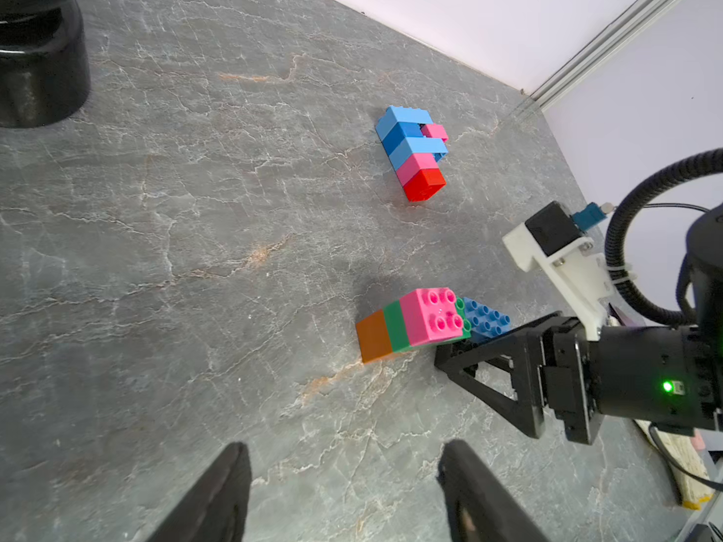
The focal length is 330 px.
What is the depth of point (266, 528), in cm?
19.3
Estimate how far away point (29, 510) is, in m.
0.150
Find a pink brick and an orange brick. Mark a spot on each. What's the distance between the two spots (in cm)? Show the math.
Pink brick: at (430, 314), depth ≈ 21.4 cm
Orange brick: at (371, 328), depth ≈ 25.7 cm
Difference in the image plane ≈ 3.7 cm
Depth difference = 25.7 - 21.4 = 4.3 cm
Straight-line distance = √(difference in the image plane² + depth difference²) = √(3.7² + 4.3²) = 5.7 cm
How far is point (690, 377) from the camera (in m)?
0.169
